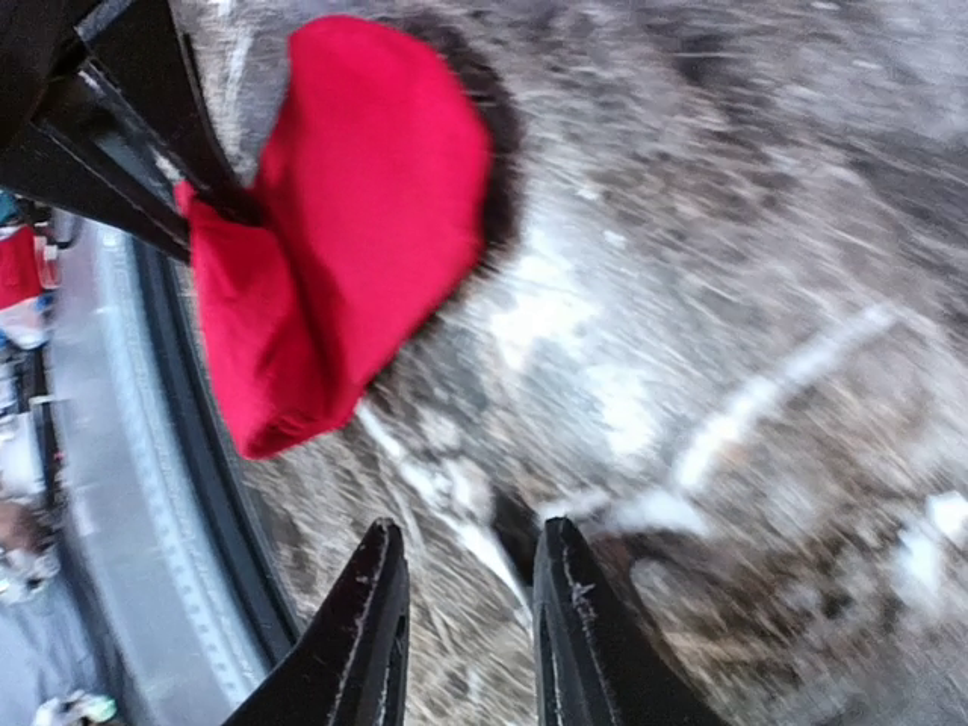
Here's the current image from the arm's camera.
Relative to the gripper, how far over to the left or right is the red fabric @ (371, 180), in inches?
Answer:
left: 1
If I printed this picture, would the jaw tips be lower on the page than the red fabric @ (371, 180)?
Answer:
yes
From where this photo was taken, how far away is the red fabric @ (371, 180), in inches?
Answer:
4
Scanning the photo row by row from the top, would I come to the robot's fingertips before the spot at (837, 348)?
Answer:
no
